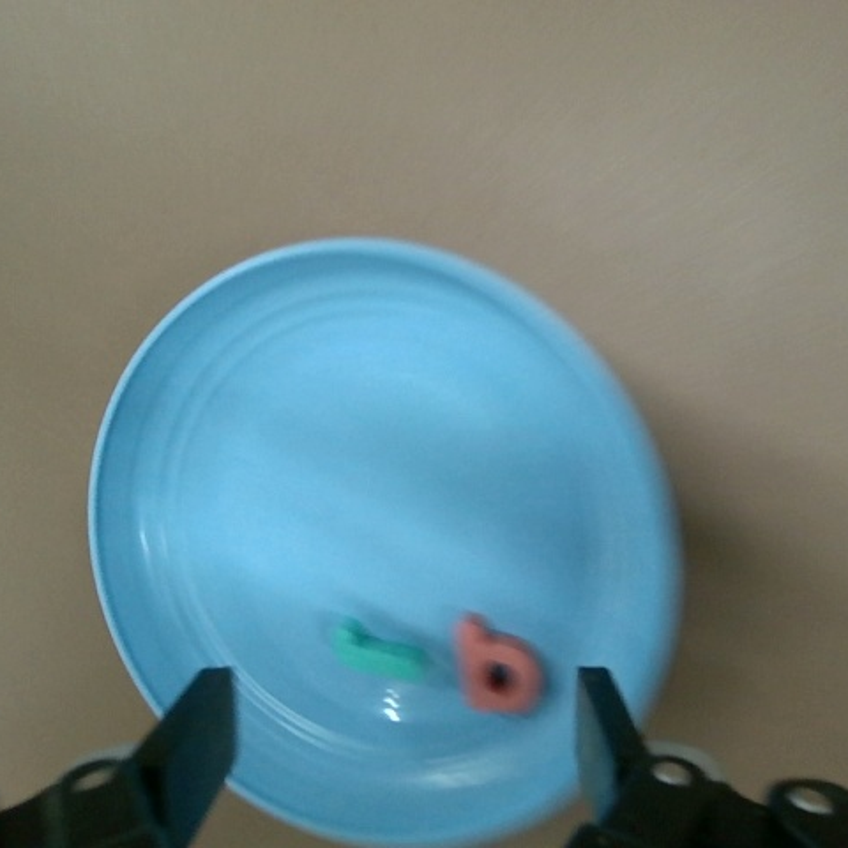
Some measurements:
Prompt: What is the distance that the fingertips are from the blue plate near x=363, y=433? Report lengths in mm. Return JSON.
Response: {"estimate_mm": 93}

